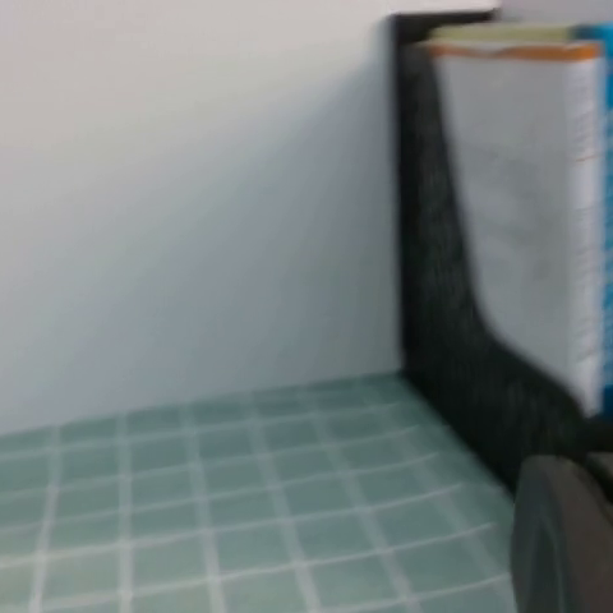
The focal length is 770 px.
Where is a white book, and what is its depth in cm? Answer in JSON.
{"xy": [524, 102], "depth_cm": 38.2}
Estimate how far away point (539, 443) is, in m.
0.438
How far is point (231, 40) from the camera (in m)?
0.530
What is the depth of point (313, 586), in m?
0.425
